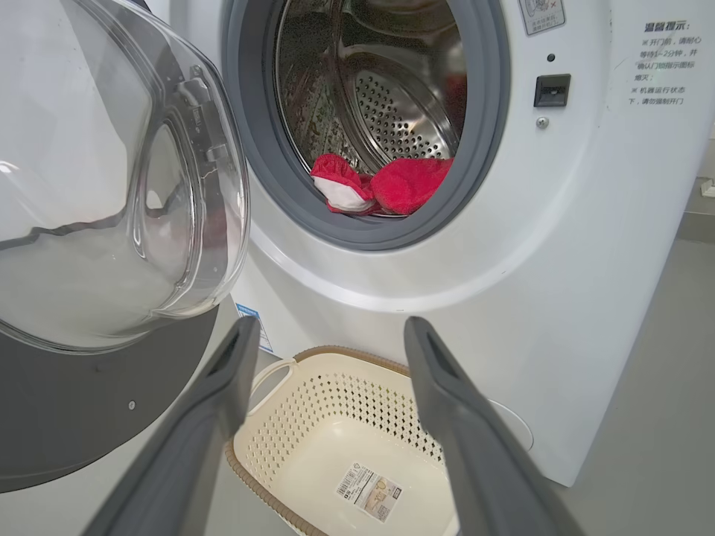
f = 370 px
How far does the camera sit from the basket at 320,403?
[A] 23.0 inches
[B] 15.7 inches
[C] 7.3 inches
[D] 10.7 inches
A
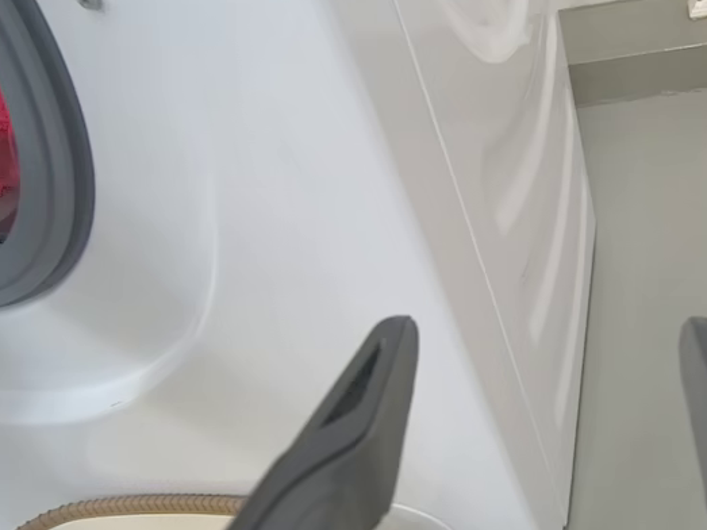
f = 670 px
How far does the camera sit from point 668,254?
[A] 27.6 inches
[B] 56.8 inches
A
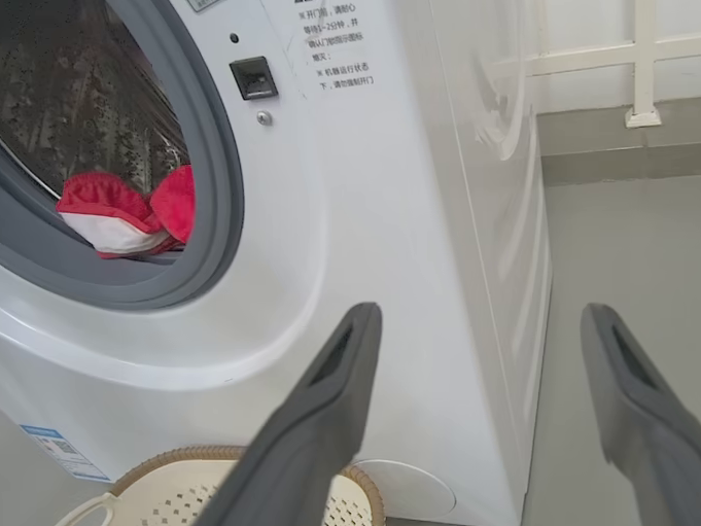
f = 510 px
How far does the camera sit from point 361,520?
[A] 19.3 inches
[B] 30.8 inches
A
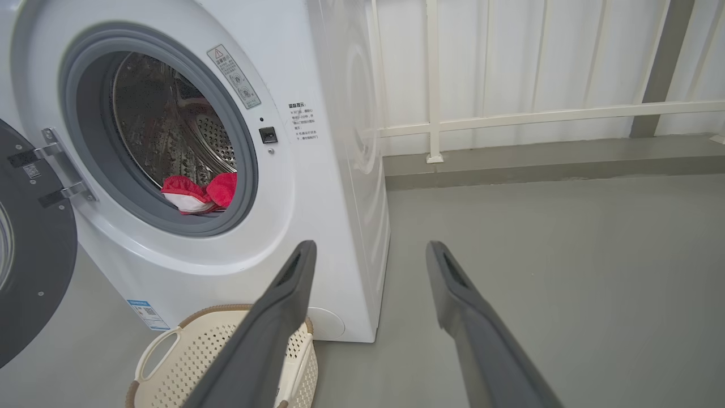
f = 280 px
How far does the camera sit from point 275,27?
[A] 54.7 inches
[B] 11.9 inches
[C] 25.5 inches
B
